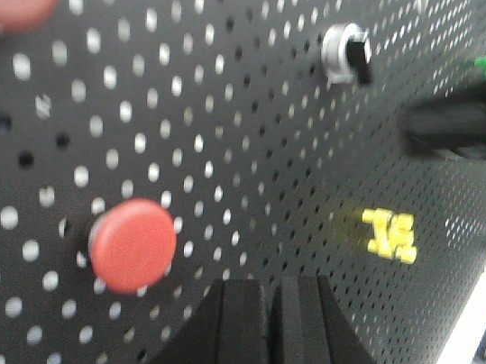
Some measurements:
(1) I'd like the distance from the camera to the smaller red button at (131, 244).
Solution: Approximately 197 mm.
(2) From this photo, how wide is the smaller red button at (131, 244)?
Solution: Approximately 40 mm.
